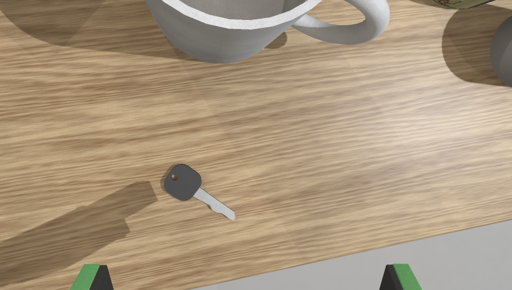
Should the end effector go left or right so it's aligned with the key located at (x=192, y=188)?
left

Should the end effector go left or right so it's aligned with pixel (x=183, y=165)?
left

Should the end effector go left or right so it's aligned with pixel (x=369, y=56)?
right

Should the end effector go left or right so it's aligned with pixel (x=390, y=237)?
right

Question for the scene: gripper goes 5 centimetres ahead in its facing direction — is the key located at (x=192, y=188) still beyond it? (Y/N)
Y

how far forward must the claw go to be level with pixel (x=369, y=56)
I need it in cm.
about 15.5 centimetres

